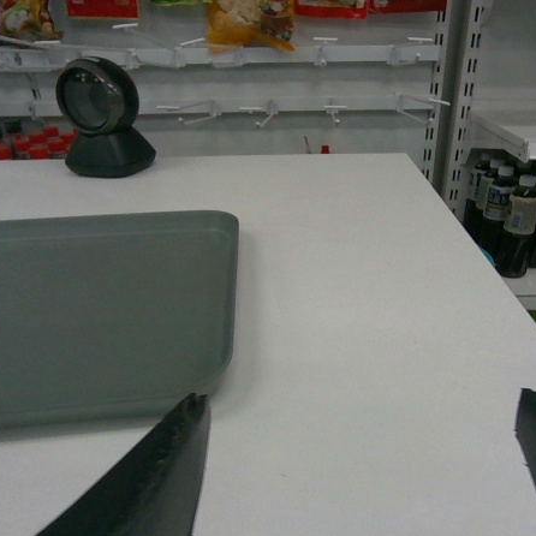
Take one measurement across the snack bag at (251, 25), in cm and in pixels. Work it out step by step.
Real size ≈ 17.4 cm
Edges: (208, 25), (292, 25)
Size in the image = 292 − 208 = 84 px
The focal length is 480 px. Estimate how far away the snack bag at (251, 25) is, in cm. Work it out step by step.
Distance from the camera = focal length × real size / size in the image = 480 × 17.4 / 84 = 99.4 cm
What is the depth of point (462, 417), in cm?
24.9
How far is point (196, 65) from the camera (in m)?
1.03
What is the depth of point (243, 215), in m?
0.49
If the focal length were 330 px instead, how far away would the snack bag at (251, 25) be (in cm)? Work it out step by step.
Distance from the camera = focal length × real size / size in the image = 330 × 17.4 / 84 = 68.4 cm
